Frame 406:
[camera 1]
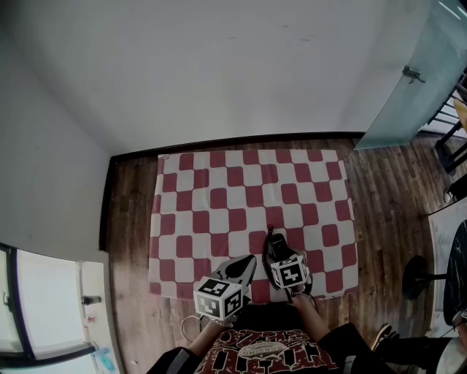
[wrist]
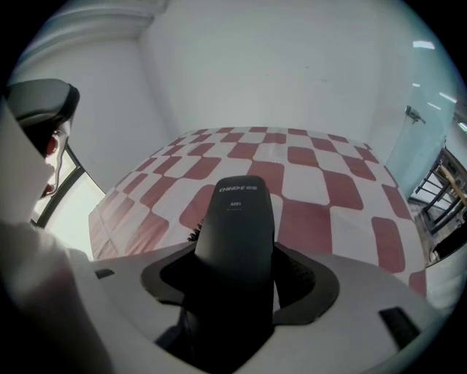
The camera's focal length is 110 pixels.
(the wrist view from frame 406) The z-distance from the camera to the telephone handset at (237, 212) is 4 inches.
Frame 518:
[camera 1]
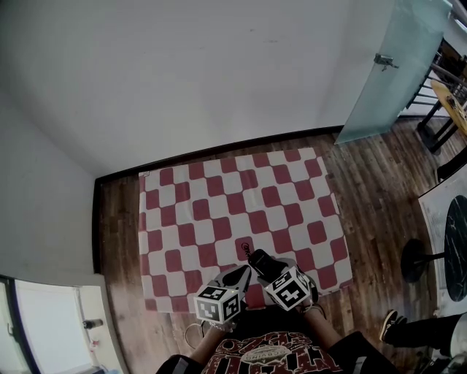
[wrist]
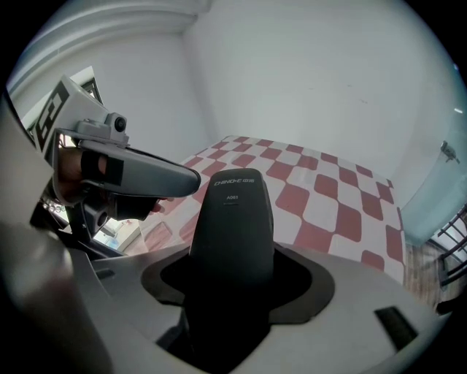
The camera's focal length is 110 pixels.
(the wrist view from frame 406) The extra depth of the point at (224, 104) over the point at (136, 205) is 25 inches.
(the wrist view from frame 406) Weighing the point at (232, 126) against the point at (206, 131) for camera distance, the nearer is the point at (206, 131).
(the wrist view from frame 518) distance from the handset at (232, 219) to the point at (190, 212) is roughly 8 inches
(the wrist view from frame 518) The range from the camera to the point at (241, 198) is 4 inches.
